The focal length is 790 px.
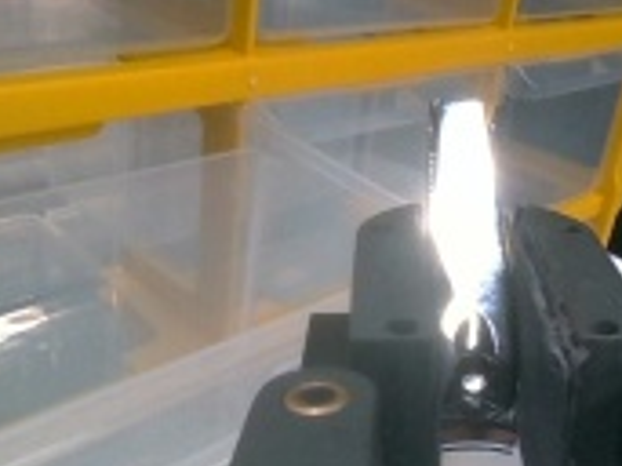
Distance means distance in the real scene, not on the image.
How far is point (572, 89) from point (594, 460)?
0.871ft

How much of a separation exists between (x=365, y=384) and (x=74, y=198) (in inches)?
5.51

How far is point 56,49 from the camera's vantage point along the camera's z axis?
7.07 inches

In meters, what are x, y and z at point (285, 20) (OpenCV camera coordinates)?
(-0.007, -0.059, 0.219)

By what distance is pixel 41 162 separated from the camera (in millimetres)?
196

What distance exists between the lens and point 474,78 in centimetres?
27.9

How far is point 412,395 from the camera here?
7.9cm

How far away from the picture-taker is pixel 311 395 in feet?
0.24

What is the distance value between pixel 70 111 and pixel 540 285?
0.410 ft

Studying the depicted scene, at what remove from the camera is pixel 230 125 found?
0.709ft

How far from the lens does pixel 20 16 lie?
0.562 feet

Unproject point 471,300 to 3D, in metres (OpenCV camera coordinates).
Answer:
(0.019, 0.008, 0.093)

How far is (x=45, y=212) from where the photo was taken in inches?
7.65

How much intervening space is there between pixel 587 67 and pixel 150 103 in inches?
8.16

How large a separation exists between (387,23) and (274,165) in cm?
6.7

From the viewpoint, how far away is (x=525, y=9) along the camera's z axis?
0.30 meters

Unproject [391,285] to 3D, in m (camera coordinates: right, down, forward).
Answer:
(0.009, 0.006, 0.088)

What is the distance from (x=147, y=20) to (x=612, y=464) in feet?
0.50
